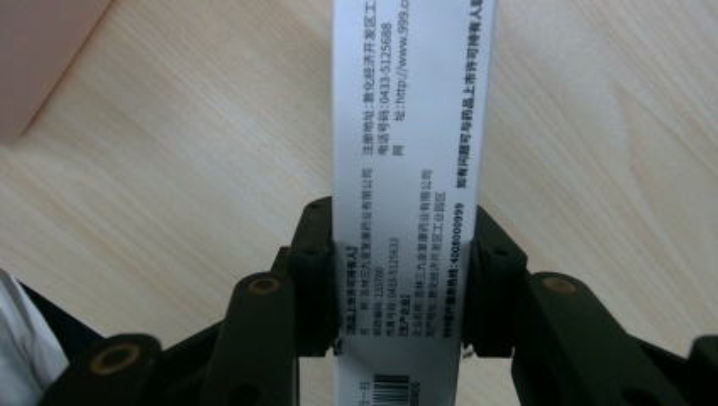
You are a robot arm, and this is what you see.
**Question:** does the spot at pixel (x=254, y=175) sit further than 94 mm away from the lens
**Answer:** Yep.

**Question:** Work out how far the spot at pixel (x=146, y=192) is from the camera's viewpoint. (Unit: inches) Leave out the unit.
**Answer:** 6.7

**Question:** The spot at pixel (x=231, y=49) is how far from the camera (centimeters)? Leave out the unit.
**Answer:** 15.1

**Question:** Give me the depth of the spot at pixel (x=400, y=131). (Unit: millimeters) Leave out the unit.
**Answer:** 74

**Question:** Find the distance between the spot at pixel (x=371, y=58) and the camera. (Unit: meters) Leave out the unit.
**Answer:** 0.070

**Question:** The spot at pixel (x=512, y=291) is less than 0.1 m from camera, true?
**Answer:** Yep.

